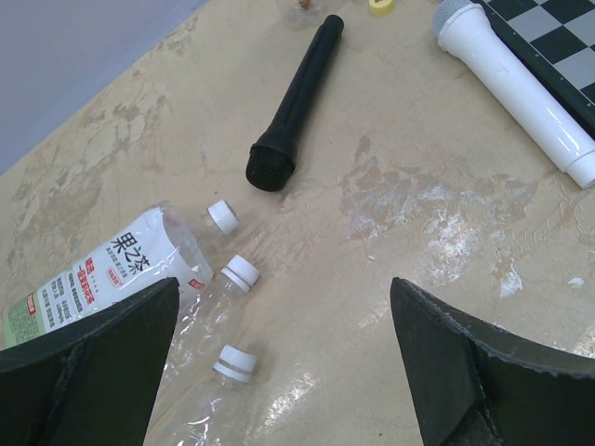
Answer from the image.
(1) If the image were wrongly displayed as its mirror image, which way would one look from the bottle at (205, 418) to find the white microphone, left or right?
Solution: left
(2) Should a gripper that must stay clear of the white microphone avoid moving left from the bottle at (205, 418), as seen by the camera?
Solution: no
